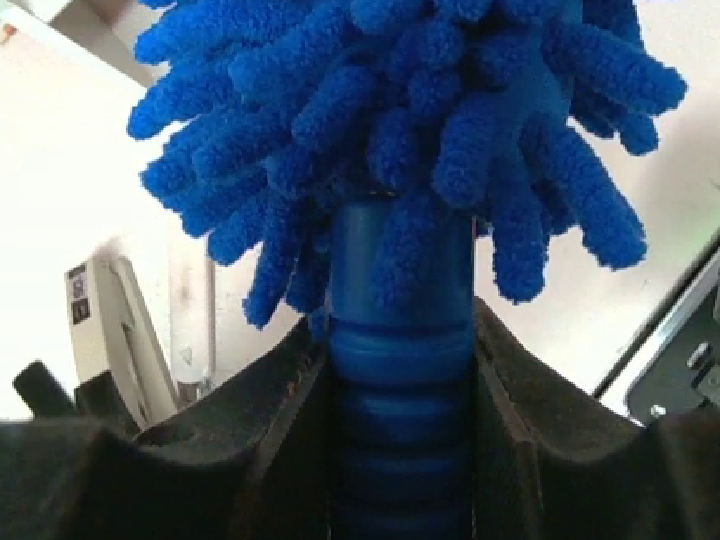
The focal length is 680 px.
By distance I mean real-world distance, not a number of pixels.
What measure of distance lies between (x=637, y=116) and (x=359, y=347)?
0.209ft

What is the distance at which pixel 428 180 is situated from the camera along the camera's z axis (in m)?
0.11

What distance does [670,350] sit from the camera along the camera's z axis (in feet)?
1.12

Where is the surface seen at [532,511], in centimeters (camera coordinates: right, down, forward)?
(1.7, 2.3, 6.5)

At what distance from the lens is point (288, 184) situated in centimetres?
10.7

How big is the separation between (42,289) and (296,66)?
1.448 ft

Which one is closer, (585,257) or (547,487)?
(547,487)

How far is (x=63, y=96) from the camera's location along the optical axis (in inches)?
20.10

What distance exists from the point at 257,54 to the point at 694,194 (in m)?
0.32

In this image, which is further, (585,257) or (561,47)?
(585,257)

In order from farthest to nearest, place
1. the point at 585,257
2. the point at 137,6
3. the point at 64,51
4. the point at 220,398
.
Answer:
the point at 137,6, the point at 64,51, the point at 585,257, the point at 220,398

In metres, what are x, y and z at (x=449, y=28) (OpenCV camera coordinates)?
(0.013, -0.036, 0.100)

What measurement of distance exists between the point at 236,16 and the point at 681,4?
0.35m

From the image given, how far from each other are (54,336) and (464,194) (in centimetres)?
44.4

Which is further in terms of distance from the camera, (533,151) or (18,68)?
(18,68)

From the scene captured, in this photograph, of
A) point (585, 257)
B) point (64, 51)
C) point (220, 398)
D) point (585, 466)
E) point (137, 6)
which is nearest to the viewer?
point (585, 466)

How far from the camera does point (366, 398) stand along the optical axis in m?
0.11

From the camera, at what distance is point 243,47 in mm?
111

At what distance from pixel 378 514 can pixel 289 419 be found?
0.04 m

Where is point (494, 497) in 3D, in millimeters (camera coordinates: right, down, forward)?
(18, 30, 92)

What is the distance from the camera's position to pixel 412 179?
0.11m

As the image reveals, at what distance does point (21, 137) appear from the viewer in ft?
1.70

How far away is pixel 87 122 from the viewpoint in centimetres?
49.8
